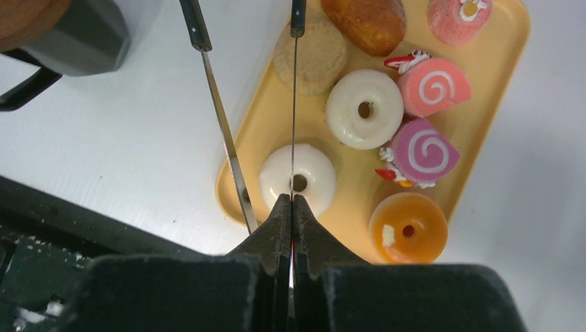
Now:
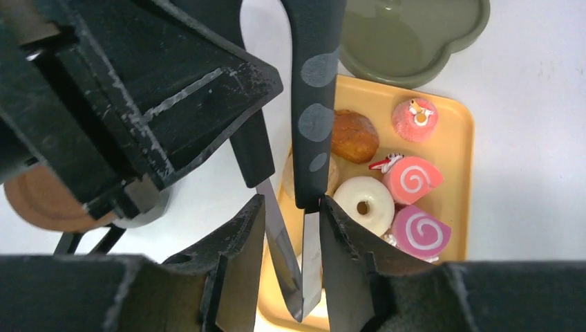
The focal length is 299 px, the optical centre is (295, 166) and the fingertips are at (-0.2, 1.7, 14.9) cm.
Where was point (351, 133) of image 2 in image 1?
[374, 11]
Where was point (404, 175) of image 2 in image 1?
[426, 80]
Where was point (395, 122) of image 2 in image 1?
[433, 11]
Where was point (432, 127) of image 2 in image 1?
[477, 27]
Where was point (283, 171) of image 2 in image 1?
[276, 45]
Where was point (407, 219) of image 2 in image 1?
[413, 134]
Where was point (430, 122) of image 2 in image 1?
[479, 19]
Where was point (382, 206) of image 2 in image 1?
[389, 112]
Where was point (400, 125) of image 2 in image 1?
[438, 16]
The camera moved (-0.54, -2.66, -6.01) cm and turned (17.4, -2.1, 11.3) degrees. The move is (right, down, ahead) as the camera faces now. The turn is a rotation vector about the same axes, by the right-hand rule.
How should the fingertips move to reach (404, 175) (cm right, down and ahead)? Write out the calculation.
In image 1: (426, 80)
Lens distortion: small
Without the rotation = (426, 80) rotated by (-17.4, 2.1, -11.3) degrees = (422, 148)
Disparity in y = 148 − 175 = -27 px
Pixels from centre = 148 − 166 = -18 px
Depth = (focal length × move down − pixels from centre × move ahead) ÷ disparity = (299 × (-2.66) − (-18) × (-6.01)) ÷ (-27) = (-795.34 − 108.18) ÷ (-27) = -903.52 ÷ (-27) = 33.5 cm
Right of the camera = (x − centre x) × depth ÷ focal length = (404 − 295) × 33.5 ÷ 299 = 12.2 cm
Down from the camera = (y − centre y) × depth ÷ focal length = (175 − 166) × 33.5 ÷ 299 = 1.0 cm
Offset = (right, down, depth) − fingertips = (12.2, 1.0, 33.5) − (-0.2, 1.7, 14.9) = (12.4, -0.7, 18.6) cm
If I closed now, would that point be between the fingertips? no
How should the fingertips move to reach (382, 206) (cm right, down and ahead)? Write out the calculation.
In image 1: (389, 112)
Lens distortion: small
Without the rotation = (389, 112) rotated by (-17.4, 2.1, -11.3) degrees = (396, 184)
Disparity in y = 184 − 206 = -22 px
Pixels from centre = 184 − 166 = 18 px
Depth = (focal length × move down − pixels from centre × move ahead) ÷ disparity = (299 × (-2.66) − 18 × (-6.01)) ÷ (-22) = (-795.34 − (-108.18)) ÷ (-22) = -687.16 ÷ (-22) = 31.2 cm
Right of the camera = (x − centre x) × depth ÷ focal length = (382 − 295) × 31.2 ÷ 299 = 9.1 cm
Down from the camera = (y − centre y) × depth ÷ focal length = (206 − 166) × 31.2 ÷ 299 = 4.2 cm
Offset = (right, down, depth) − fingertips = (9.1, 4.2, 31.2) − (-0.2, 1.7, 14.9) = (9.3, 2.5, 16.3) cm
If I closed now, would that point be between the fingertips? no
